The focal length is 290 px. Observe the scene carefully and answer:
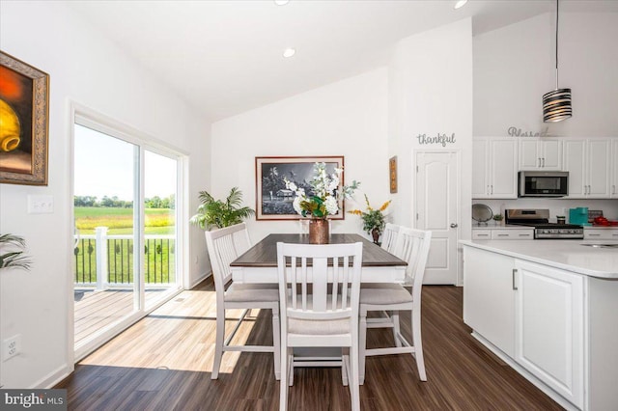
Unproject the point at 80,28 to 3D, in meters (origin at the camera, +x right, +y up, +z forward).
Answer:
(-1.72, 1.34, 2.18)

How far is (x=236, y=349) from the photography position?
203 cm

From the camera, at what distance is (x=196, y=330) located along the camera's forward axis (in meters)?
2.81

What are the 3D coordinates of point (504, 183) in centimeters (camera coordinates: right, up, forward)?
(301, 33, 445)

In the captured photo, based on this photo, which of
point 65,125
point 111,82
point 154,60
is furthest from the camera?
point 154,60

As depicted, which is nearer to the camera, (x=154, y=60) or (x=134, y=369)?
(x=134, y=369)

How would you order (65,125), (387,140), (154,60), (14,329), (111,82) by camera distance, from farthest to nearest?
1. (387,140)
2. (154,60)
3. (111,82)
4. (65,125)
5. (14,329)

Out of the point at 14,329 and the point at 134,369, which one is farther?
the point at 134,369

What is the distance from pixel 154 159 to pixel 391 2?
11.0 feet

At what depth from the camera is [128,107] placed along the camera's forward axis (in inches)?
111

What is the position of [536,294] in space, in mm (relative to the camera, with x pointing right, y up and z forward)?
(1454, -571, 1850)

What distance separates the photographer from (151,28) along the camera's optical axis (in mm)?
2541

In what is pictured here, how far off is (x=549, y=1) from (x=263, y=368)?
6.17 m

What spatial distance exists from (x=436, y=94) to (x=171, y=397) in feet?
15.1

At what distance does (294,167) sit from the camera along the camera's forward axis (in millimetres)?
5160

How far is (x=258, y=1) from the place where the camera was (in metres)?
2.62

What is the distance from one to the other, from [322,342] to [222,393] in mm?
793

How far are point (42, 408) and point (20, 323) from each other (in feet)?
1.65

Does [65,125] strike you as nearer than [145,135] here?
Yes

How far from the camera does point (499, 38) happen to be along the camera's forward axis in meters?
4.71

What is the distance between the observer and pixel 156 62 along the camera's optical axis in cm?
305

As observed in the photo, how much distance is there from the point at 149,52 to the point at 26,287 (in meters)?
2.30

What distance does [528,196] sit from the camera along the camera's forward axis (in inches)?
172
